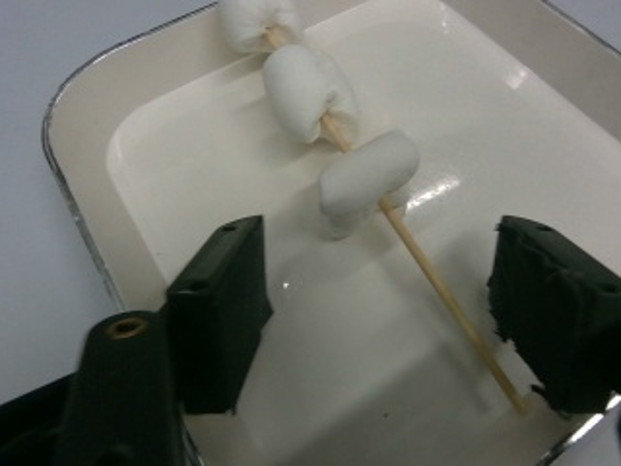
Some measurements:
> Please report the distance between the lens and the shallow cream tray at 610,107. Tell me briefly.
The camera is 4.8 inches from the shallow cream tray at 610,107.
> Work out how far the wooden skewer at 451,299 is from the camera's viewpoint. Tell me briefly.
3.9 inches from the camera.
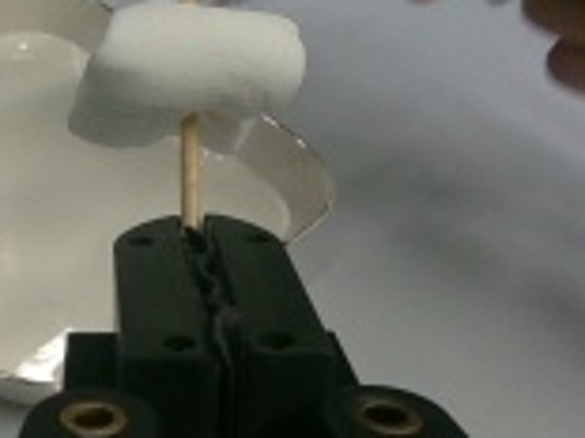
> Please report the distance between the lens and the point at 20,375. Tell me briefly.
The camera is 7.9 inches from the point at 20,375.
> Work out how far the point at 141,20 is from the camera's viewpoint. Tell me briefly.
5.2 inches from the camera.
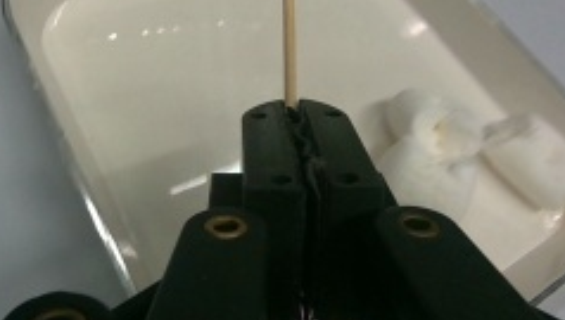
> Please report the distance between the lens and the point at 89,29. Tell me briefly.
The camera is 6.0 inches from the point at 89,29.
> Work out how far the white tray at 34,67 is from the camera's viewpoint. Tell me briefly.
4.9 inches from the camera.
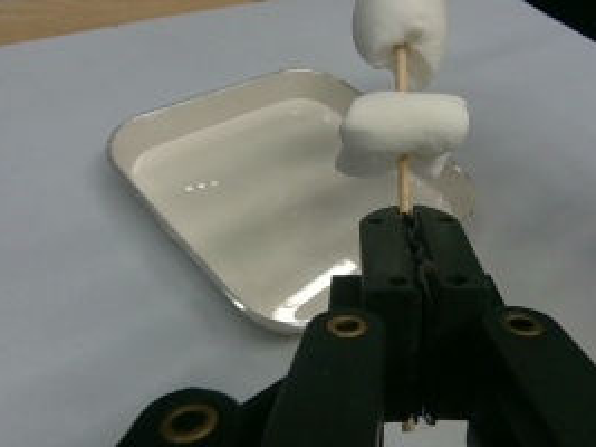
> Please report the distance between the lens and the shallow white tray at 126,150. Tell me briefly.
The camera is 10.1 inches from the shallow white tray at 126,150.
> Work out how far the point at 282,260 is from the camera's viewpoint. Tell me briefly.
9.2 inches from the camera.
